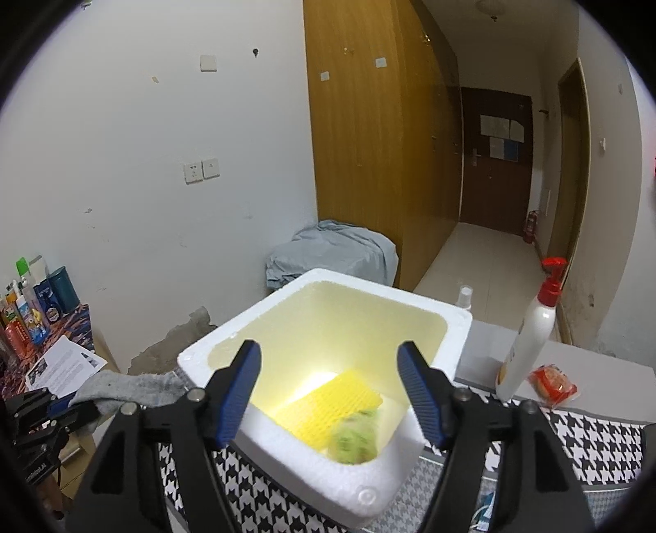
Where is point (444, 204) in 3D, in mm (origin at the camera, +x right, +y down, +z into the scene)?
(1164, -743, 2255)

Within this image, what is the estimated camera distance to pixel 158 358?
926 millimetres

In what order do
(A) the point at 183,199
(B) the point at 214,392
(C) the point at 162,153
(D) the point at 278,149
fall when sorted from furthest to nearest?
(D) the point at 278,149
(A) the point at 183,199
(C) the point at 162,153
(B) the point at 214,392

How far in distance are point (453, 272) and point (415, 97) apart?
1.522 m

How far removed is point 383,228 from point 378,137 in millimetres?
522

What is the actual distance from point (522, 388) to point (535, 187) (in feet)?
11.857

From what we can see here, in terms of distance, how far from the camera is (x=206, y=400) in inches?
2.78

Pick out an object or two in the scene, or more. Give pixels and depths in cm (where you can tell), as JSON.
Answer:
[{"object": "red packet", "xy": [552, 381]}, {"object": "yellow sponge", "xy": [336, 404], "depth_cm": 23.7}, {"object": "pump bottle", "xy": [529, 340], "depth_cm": 21.2}]

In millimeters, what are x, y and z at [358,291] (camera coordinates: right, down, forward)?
(28, 12, 238)

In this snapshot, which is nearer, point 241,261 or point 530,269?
point 241,261

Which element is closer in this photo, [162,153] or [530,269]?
[162,153]

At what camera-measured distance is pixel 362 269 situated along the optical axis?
1211 millimetres

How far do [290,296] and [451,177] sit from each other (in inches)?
110.22

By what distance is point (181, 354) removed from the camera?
6.49 inches

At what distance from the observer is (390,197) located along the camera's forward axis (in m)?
1.289

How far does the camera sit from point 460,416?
0.207 ft

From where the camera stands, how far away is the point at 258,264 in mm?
1332

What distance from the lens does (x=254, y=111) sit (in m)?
1.014
